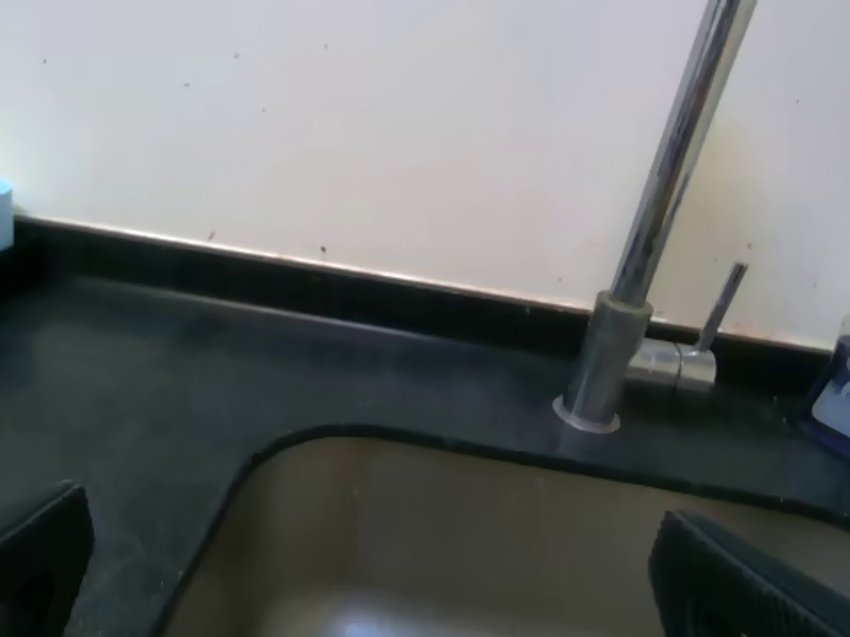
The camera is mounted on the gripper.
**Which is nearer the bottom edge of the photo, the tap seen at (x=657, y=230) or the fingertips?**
the fingertips

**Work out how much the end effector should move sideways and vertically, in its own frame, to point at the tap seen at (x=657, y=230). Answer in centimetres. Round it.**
right by 18 centimetres; down by 4 centimetres

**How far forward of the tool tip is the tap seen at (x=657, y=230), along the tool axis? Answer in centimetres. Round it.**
28 centimetres

